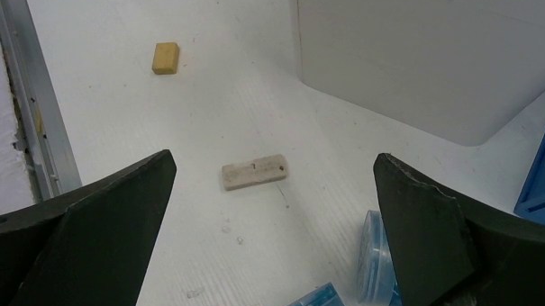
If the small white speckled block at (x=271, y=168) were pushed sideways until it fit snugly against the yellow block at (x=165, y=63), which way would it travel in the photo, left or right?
left
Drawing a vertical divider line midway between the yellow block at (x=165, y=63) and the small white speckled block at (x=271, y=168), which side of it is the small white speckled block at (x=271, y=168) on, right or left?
right
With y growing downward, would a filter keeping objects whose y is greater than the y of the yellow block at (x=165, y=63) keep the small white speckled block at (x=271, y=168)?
yes
